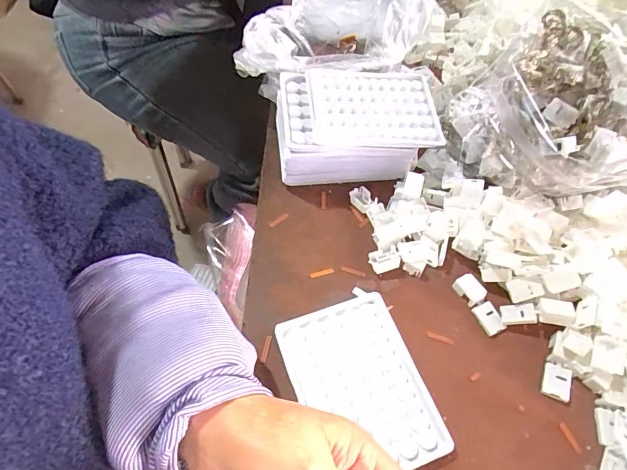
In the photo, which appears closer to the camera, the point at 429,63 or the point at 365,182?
the point at 365,182

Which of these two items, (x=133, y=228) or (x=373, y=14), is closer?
(x=133, y=228)

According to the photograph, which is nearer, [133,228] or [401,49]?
[133,228]

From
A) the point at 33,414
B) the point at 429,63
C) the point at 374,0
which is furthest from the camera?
the point at 429,63

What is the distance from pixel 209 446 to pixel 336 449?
69 mm

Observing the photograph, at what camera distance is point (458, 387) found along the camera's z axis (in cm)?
32.0

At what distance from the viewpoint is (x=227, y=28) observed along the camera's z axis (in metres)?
0.797

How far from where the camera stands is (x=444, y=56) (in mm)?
549

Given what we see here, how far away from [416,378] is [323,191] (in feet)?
0.672

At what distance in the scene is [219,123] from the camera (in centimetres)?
78.0

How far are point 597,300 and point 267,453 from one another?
0.953 feet

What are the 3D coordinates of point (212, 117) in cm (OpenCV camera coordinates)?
(-19.6, -22.8, 78.1)

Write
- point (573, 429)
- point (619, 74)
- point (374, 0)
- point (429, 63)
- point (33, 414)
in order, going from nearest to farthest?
point (33, 414), point (573, 429), point (619, 74), point (374, 0), point (429, 63)

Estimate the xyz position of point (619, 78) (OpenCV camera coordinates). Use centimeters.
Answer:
(28.7, -14.7, 37.5)

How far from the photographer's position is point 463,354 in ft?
1.104

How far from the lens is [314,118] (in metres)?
0.387

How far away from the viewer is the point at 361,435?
0.767ft

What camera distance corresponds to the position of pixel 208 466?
222mm

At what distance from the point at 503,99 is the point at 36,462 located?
40.9 centimetres

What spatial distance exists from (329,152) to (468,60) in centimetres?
29.0

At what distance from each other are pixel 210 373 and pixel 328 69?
1.024 ft

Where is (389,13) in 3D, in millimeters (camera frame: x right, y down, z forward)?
(85, -247, 447)

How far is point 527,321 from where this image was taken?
341 millimetres
